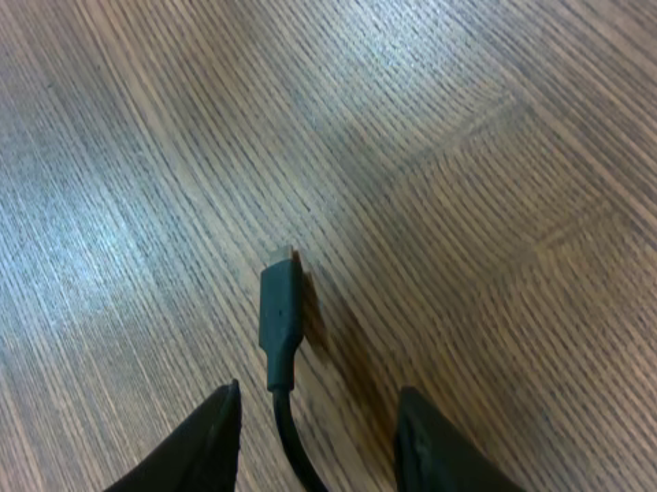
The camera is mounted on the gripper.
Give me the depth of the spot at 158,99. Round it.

Approximately 15 centimeters.

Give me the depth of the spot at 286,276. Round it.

Approximately 11 centimeters.

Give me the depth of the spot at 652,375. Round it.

Approximately 10 centimeters.

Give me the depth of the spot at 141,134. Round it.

Approximately 15 centimeters.

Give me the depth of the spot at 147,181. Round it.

Approximately 14 centimeters.

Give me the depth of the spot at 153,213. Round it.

Approximately 14 centimeters.

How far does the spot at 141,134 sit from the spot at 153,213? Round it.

Approximately 3 centimeters.

